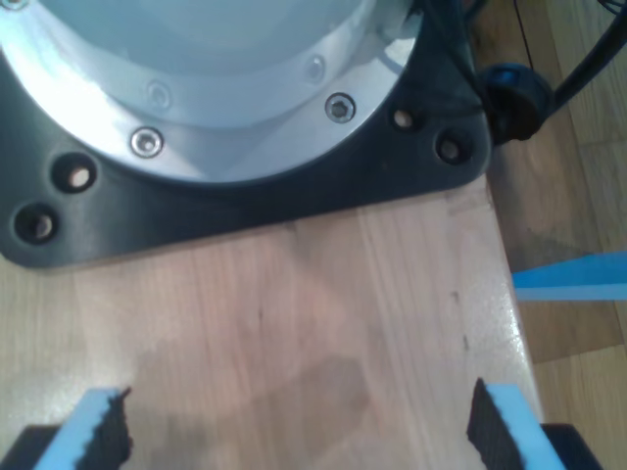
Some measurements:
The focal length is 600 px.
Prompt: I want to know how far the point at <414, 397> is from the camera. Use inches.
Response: 7.3in

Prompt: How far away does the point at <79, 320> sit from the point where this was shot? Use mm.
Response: 175mm

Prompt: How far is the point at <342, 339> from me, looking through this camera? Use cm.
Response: 18.3cm

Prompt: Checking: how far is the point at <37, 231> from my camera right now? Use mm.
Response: 174mm

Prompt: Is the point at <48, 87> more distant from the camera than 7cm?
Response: Yes

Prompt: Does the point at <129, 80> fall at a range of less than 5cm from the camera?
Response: No

